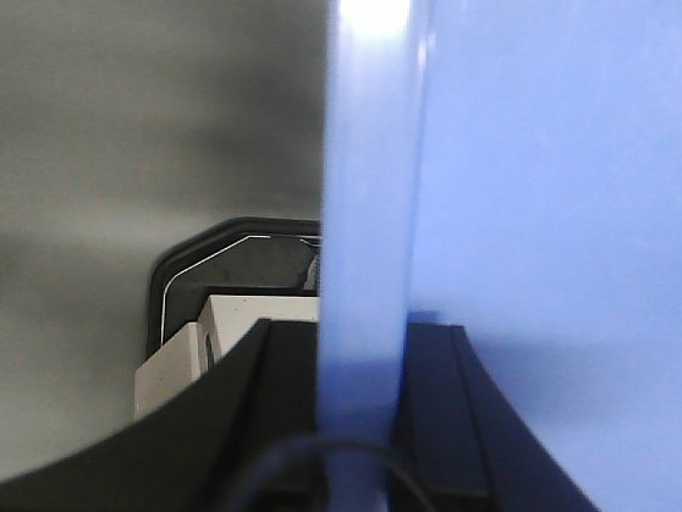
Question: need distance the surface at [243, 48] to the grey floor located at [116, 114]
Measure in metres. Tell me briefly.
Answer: Approximately 0.222 m.

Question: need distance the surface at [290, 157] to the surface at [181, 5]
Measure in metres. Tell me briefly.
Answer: Approximately 0.288 m.

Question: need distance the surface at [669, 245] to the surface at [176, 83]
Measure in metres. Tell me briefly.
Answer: Approximately 0.918 m.

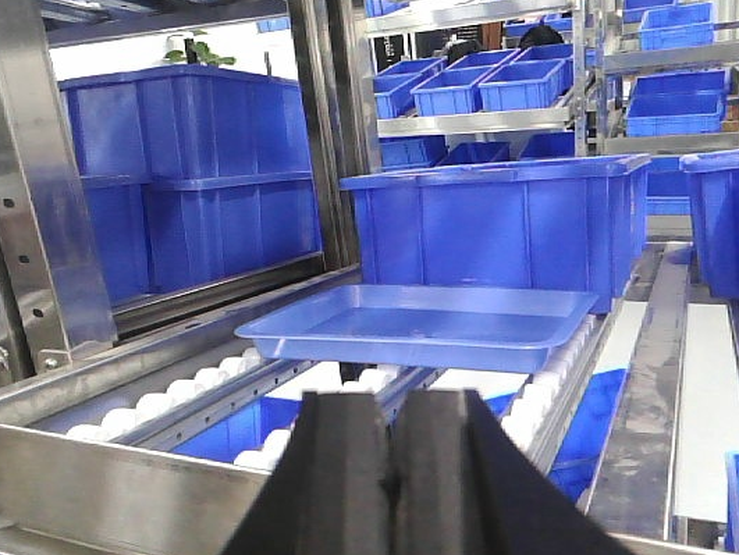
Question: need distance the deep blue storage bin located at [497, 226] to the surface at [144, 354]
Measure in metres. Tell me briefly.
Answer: Approximately 0.402 m.

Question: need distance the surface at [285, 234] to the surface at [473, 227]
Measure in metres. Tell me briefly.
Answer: Approximately 0.443 m.

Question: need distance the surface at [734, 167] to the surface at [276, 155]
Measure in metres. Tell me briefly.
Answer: Approximately 0.678 m.

